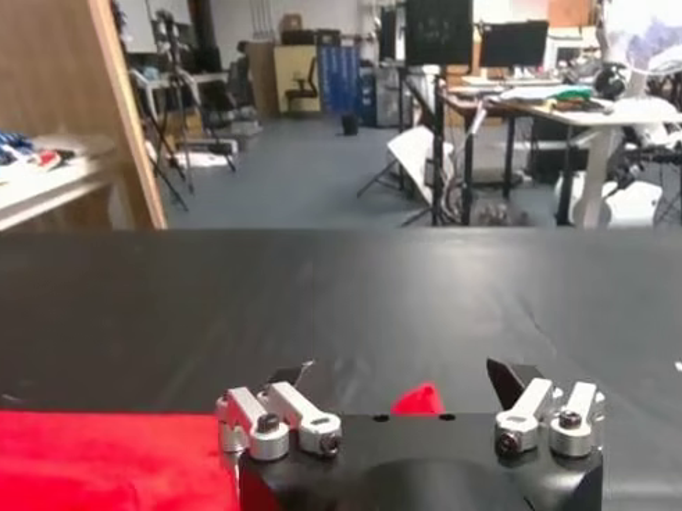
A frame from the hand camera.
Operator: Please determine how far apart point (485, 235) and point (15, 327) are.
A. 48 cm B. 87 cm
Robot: A
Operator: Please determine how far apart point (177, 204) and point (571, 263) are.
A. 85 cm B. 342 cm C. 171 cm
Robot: B
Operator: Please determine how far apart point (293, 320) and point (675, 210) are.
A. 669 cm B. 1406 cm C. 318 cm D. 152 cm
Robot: C
